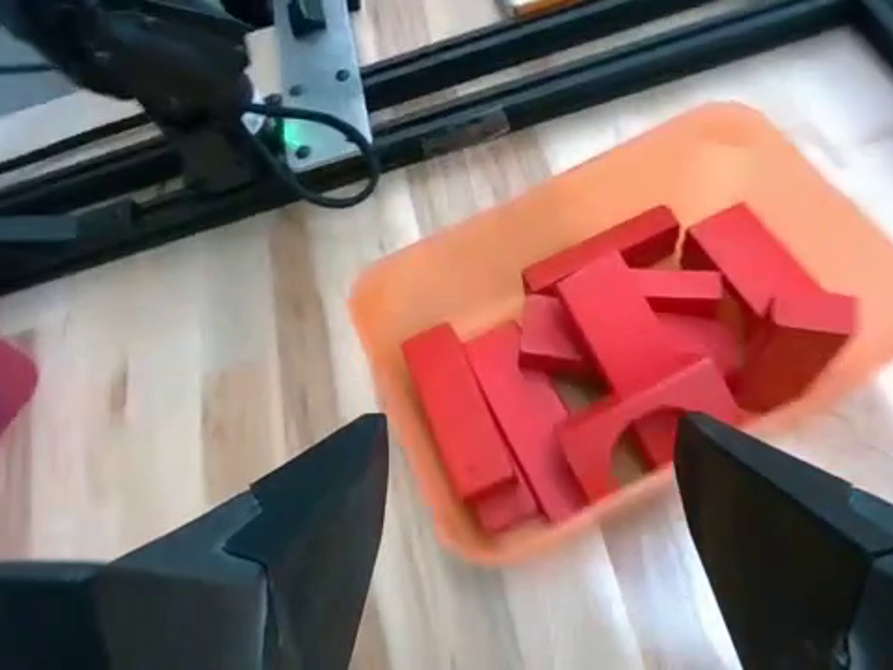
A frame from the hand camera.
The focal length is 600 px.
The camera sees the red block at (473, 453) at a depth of nine inches.
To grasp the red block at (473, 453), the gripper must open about one inch.
